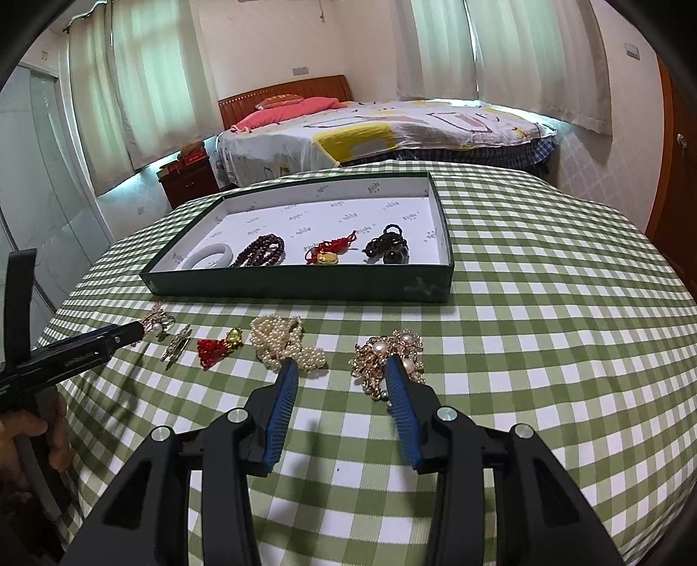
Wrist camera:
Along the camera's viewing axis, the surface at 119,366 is 19.5 centimetres out.
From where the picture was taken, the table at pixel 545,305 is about 16.7 centimetres away.
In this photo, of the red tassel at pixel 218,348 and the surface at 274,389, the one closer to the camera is the surface at 274,389.
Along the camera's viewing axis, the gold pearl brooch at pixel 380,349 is 15.7 centimetres out.
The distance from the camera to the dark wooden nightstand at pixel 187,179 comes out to 175.6 centimetres.
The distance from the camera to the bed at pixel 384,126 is 57.3 centimetres.
